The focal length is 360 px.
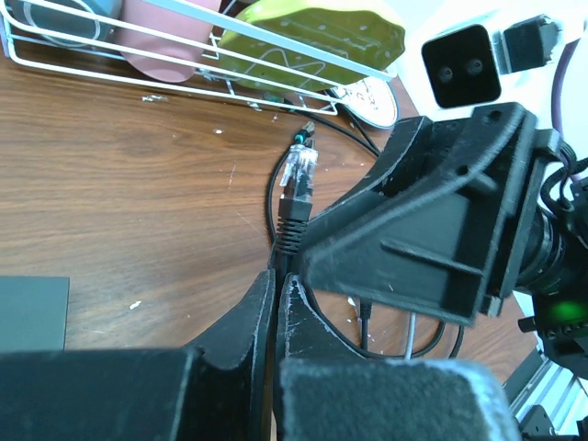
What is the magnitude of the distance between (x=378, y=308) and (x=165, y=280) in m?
0.245

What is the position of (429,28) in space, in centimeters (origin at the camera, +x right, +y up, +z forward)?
(29.6, 44.4, 81.0)

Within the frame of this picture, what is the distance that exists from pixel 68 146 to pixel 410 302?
0.910ft

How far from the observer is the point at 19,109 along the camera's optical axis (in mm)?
268

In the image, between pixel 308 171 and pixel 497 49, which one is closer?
pixel 308 171

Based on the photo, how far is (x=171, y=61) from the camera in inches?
12.51

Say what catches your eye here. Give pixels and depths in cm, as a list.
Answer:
- plug (300, 175): 14.0 cm

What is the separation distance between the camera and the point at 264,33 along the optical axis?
12.00 inches

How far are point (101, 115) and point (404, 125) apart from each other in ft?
0.840

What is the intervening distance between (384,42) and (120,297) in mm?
328

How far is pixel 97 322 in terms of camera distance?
0.239 metres

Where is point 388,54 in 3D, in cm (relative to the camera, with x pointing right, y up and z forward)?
(9.4, 18.0, 38.0)

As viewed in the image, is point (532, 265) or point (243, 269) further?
point (243, 269)

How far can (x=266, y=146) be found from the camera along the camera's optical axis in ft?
1.376

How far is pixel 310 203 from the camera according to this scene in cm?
14.1

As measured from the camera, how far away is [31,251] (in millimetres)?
233

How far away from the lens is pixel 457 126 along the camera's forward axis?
18.8 centimetres
